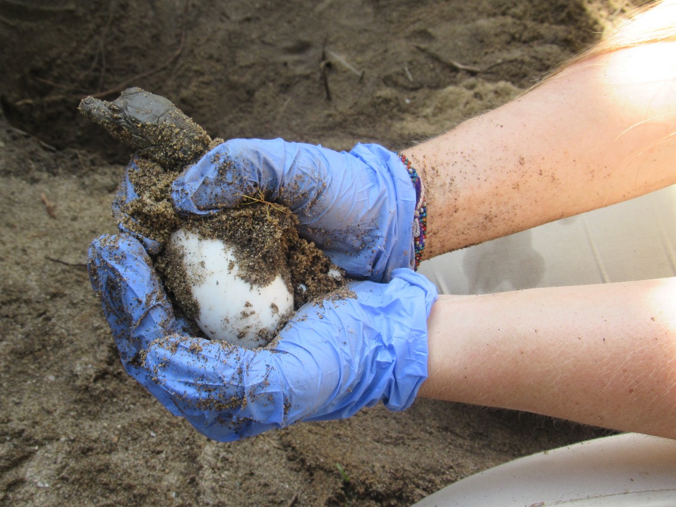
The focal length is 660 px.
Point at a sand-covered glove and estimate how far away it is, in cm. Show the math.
Position in the image: (280, 372)
Endpoints: (114, 334), (425, 365)
Apparent span = √((425 − 114)² + (365 − 334)²) = 313 px
Physical span ≈ 14.5 cm
Depth = focal length × physical span / apparent span = 660 × 14.5 / 313 = 30.6 cm
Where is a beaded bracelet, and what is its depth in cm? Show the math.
Position in the image: (419, 211)
Endpoints: (404, 155), (417, 268)
Apparent span = √((417 − 404)² + (268 − 155)²) = 114 px
Physical span ≈ 6.2 cm
Depth = focal length × physical span / apparent span = 660 × 6.2 / 114 = 35.9 cm
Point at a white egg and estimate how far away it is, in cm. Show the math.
Position in the image: (231, 294)
Endpoints: (173, 234), (270, 336)
Apparent span = √((270 − 173)² + (336 − 234)²) = 141 px
Physical span ≈ 6.8 cm
Depth = focal length × physical span / apparent span = 660 × 6.8 / 141 = 31.8 cm
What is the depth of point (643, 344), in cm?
27.7
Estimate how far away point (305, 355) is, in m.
0.299
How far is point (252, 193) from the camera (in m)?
0.323
